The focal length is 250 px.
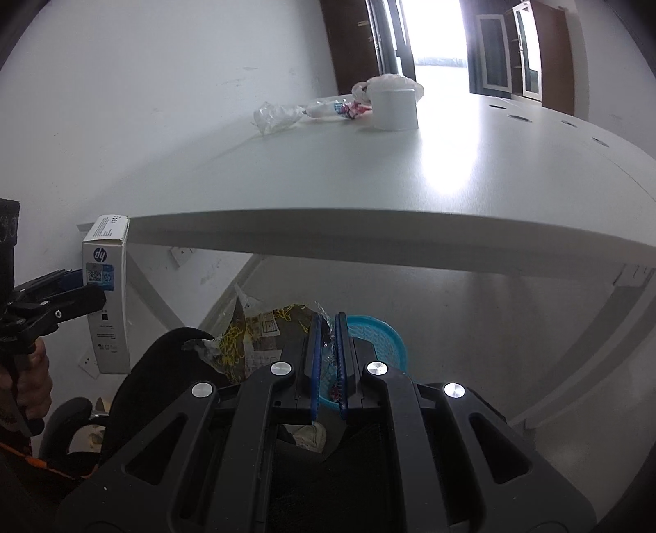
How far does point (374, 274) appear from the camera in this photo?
1.172 meters

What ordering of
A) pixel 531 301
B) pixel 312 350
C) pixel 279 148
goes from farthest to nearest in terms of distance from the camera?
pixel 531 301 > pixel 279 148 > pixel 312 350

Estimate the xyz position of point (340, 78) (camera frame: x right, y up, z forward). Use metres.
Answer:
(0.148, 1.895, 2.150)

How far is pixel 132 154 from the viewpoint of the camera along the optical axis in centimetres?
62.1

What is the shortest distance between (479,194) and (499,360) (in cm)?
85.7

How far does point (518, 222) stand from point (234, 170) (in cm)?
31.8

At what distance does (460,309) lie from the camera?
91.9 cm

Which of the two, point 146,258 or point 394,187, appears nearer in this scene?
point 394,187

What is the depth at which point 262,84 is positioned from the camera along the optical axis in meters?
1.193

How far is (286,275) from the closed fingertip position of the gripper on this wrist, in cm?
116.9

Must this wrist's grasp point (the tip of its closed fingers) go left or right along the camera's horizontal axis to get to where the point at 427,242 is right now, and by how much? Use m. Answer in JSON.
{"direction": "right", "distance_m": 0.069}

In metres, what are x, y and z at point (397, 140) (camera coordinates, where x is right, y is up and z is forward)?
(0.090, 0.148, 0.282)

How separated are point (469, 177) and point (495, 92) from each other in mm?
3590

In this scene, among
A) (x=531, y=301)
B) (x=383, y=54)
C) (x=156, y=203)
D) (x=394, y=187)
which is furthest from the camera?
(x=383, y=54)

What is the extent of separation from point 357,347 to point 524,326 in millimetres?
1066

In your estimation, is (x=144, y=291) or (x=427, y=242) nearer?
(x=427, y=242)

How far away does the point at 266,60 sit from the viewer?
1158 millimetres

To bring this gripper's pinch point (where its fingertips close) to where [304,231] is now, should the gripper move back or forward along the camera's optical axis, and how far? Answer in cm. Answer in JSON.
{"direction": "forward", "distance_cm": 6.3}

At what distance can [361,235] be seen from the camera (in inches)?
6.96

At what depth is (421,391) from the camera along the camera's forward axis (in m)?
0.072

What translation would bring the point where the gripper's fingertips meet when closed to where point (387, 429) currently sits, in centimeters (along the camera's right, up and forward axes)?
(1.5, -0.9, -7.5)

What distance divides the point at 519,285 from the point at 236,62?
70.37 inches

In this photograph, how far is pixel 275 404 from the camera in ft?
0.219

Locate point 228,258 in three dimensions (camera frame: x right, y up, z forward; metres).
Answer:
(-0.476, 0.006, 1.163)

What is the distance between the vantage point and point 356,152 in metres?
0.264

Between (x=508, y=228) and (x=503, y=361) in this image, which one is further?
(x=503, y=361)

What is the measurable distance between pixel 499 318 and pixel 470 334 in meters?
0.162
